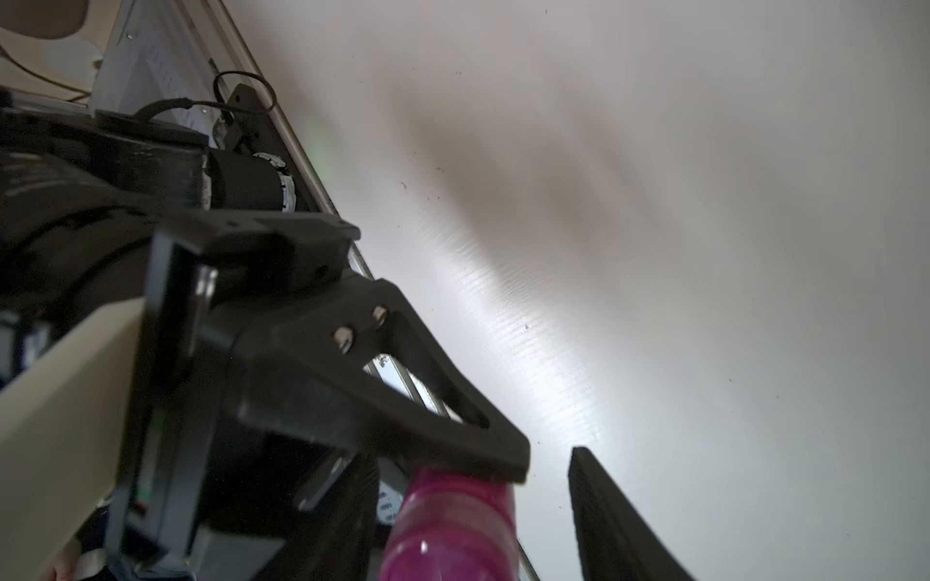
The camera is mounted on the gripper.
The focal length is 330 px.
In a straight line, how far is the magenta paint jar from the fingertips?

The Euclidean distance from the gripper fingertips to the magenta paint jar is 0.8 in.

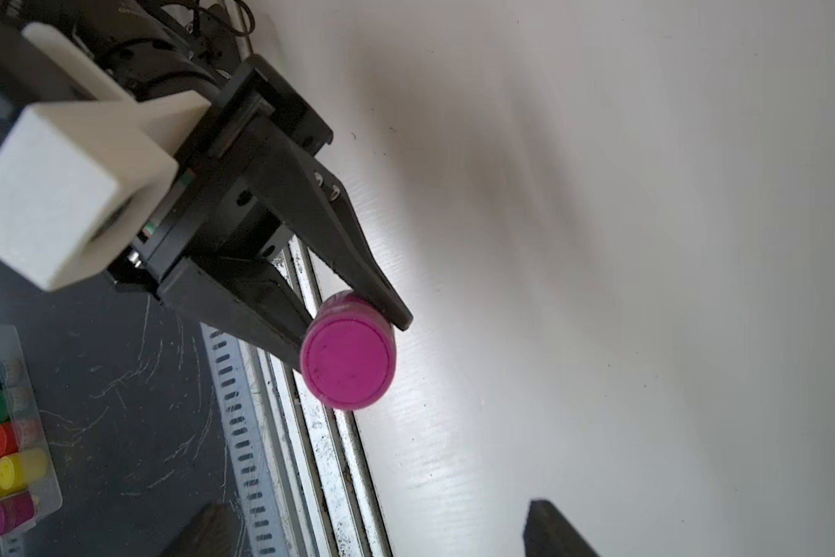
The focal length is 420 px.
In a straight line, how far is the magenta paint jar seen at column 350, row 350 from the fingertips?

The Euclidean distance from the gripper fingertips to the magenta paint jar seen at column 350, row 350 is 2.2 in.

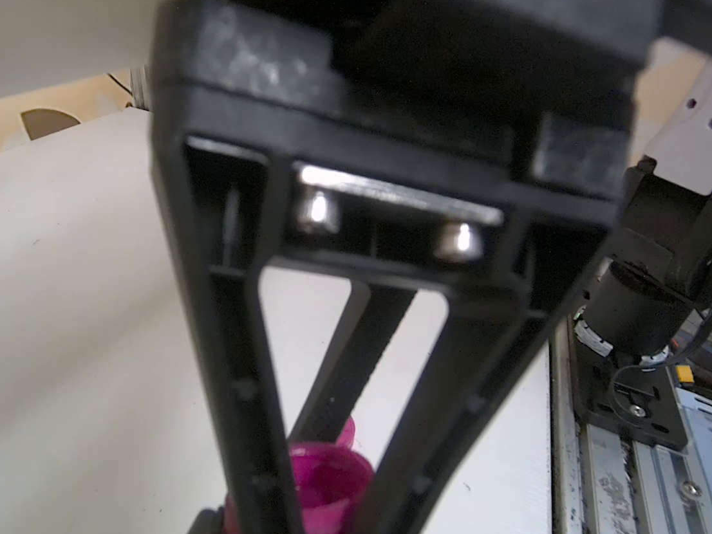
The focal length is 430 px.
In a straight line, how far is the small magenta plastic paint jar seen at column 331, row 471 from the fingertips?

The Euclidean distance from the gripper fingertips to the small magenta plastic paint jar seen at column 331, row 471 is 0.7 in.

